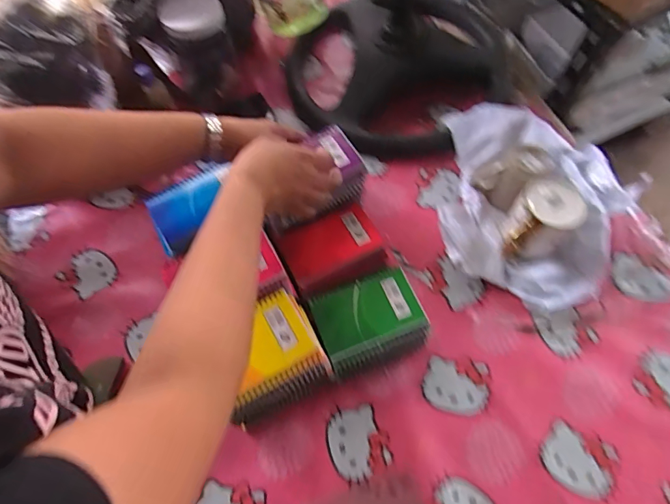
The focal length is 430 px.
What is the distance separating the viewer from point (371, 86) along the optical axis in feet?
2.52

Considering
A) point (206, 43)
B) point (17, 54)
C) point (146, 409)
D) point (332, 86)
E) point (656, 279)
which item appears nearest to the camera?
point (146, 409)

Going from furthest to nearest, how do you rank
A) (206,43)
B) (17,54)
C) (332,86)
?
1. (332,86)
2. (206,43)
3. (17,54)

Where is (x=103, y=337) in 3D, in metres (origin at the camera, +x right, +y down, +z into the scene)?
(-0.320, 0.119, 0.591)

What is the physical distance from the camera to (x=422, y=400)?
54.8cm

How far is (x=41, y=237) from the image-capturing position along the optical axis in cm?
66.5

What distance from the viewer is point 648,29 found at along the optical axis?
2.816 feet

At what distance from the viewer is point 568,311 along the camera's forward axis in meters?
0.58

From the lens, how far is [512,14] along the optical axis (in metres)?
0.98

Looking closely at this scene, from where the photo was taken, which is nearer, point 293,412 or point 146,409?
point 146,409

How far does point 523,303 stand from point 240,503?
1.450 ft

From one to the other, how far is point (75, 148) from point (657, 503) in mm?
737

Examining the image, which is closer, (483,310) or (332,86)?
(483,310)

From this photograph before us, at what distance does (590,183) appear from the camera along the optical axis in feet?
2.05

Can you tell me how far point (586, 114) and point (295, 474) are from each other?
2.565ft

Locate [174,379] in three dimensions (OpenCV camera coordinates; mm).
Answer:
(-103, 82, 275)

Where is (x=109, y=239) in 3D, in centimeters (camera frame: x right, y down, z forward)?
(-35.2, -2.0, 66.6)

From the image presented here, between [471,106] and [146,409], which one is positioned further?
[471,106]

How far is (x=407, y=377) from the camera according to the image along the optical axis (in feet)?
1.83

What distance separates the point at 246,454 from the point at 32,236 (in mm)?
475

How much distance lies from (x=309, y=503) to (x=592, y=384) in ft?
1.25

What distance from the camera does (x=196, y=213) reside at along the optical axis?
54.7cm

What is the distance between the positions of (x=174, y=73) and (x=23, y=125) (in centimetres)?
46.8
